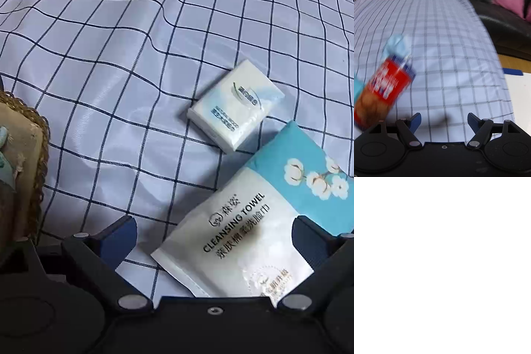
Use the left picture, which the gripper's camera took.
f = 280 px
### farther from camera: the checked cloth at column 139, row 24 than the woven basket at column 38, row 151?
yes

### Depth reading at the surface at column 184, row 131?
0.245 m

### The blue-and-white cleansing towel pack at column 262, row 222 — depth?
0.179 m

### Depth estimate for the white tissue pack at column 234, row 105, please.
0.223 m

